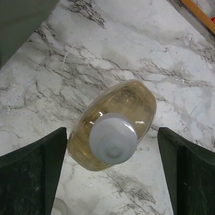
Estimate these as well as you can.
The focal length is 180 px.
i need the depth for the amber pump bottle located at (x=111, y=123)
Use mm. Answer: Depth: 106 millimeters.
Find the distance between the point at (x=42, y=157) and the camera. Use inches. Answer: I'd estimate 4 inches.
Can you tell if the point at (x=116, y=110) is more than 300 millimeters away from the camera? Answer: No
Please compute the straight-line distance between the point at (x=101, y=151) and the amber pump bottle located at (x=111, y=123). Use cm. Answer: The distance is about 2 centimeters.
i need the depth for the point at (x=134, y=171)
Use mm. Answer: Somewhere near 298 millimeters.
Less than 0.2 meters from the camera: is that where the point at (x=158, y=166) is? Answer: No
